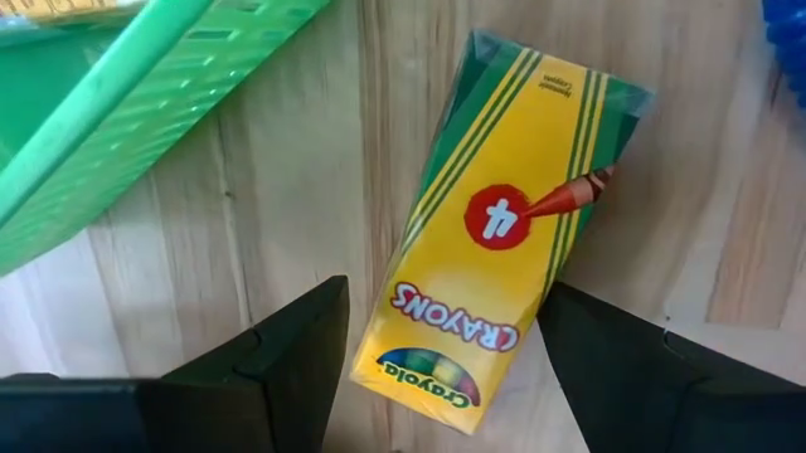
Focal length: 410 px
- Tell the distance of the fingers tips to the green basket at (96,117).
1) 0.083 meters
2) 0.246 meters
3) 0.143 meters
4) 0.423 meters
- 1)
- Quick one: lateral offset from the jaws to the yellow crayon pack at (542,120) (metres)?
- 0.017 meters right
